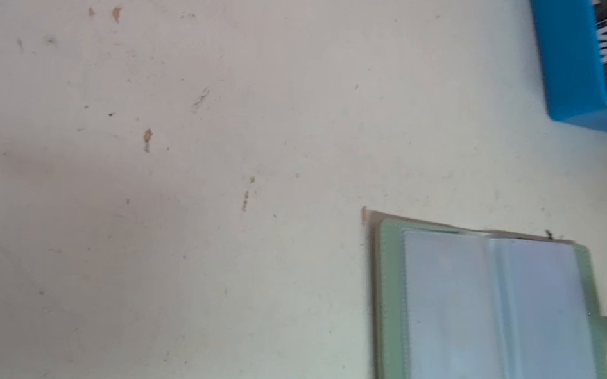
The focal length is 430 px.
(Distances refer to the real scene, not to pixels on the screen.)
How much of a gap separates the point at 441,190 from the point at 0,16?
0.828 ft

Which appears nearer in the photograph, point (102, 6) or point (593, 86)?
point (102, 6)

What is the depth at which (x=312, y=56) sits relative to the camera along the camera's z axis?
253mm

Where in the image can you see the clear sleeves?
(450, 326)

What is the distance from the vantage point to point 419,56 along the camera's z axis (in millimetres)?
290

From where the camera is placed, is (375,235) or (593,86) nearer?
(375,235)

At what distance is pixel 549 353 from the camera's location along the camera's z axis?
273mm

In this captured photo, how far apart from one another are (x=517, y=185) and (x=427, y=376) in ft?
0.448

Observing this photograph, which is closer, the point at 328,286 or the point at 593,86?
the point at 328,286

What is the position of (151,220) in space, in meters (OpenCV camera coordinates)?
(-0.071, 0.013, 0.192)

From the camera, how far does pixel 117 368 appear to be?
0.174m

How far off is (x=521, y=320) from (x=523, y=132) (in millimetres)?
118

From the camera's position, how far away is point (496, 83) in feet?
1.040

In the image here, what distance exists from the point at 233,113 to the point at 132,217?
7.3cm

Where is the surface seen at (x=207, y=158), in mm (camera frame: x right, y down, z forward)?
(-49, -15, 211)

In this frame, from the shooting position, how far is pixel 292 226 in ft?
0.737

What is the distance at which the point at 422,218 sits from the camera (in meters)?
0.264

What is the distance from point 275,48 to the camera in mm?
242
